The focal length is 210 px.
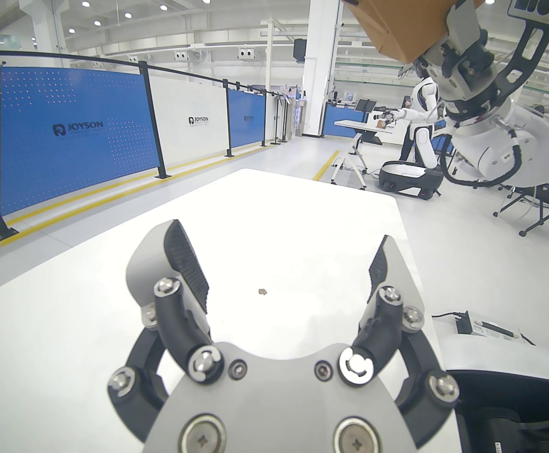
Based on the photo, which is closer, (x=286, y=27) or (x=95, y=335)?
(x=95, y=335)

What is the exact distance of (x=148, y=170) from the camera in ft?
8.175

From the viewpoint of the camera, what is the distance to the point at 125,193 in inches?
81.58

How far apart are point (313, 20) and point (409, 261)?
5729 mm

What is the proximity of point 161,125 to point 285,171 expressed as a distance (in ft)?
5.663

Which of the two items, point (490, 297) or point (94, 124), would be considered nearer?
point (490, 297)

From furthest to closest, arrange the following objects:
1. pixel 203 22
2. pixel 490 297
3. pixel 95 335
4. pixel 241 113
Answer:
pixel 203 22 → pixel 241 113 → pixel 490 297 → pixel 95 335

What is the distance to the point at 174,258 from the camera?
0.088 m

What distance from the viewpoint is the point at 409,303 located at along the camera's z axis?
0.083 meters

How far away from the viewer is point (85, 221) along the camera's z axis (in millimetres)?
1585

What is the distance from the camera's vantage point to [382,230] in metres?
0.498

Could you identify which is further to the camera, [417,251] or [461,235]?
[461,235]

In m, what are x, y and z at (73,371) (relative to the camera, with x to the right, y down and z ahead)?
(-0.210, 0.146, 0.188)

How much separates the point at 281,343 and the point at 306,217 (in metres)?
0.334

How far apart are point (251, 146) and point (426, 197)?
140.93 inches

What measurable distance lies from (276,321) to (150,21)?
23.245ft

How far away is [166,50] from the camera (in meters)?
4.618

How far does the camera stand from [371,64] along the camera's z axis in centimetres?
512.8

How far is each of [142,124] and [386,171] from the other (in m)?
2.856

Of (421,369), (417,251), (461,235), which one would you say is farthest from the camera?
(461,235)

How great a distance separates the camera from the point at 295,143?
5197 mm

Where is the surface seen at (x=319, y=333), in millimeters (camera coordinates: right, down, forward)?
(49, 133, 253)

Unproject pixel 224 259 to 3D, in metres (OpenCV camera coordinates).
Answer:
(-0.096, 0.057, 0.362)
